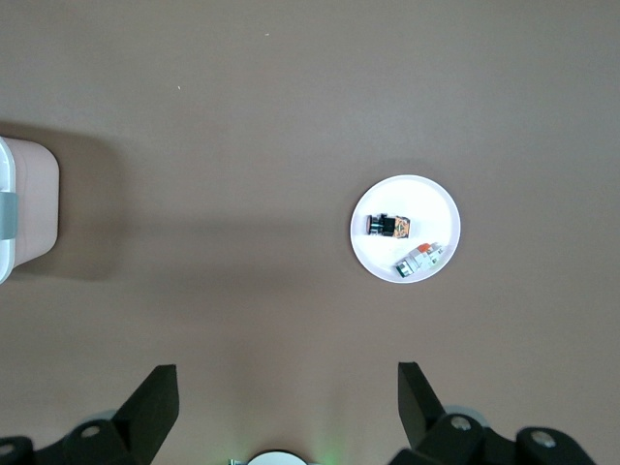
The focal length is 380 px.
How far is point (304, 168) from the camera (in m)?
0.63
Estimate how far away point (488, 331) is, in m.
0.68
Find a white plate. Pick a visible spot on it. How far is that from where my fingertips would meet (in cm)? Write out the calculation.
Where the fingertips would meet: at (287, 370), depth ≈ 16.4 cm
White plate: at (417, 198), depth ≈ 63.0 cm
Ahead = object depth − fingertip depth = 63.0 − 16.4 = 46.6 cm
Right of the fingertips ≈ 18.7 cm
Down from the fingertips ≈ -12.0 cm
Distance = √(ahead² + right² + down²) = √(46.6² + 18.7² + (-12.0)²) = 51.6 cm
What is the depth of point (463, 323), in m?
0.67
